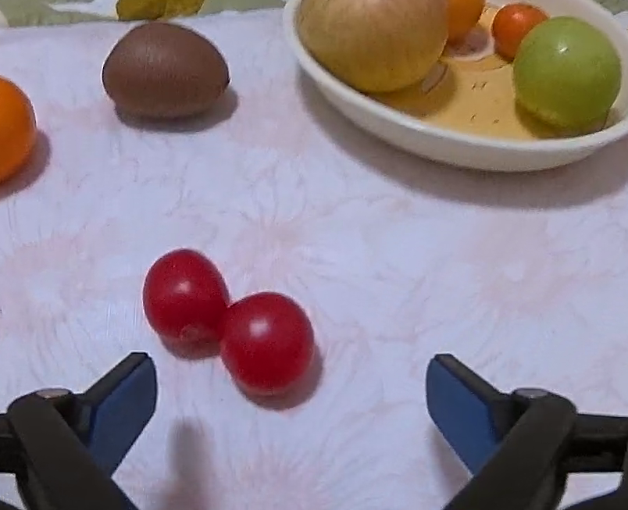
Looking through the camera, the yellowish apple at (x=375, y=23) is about 23.8 cm away.
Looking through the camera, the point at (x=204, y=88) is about 26.7 cm away.
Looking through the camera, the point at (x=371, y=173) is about 25.9 cm away.
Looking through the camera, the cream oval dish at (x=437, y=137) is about 22.5 cm away.
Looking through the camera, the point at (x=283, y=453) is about 18.0 cm away.
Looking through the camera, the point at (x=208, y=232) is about 23.8 cm away.
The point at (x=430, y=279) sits 22.3 cm from the camera.
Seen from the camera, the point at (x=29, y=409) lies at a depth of 8.8 cm.
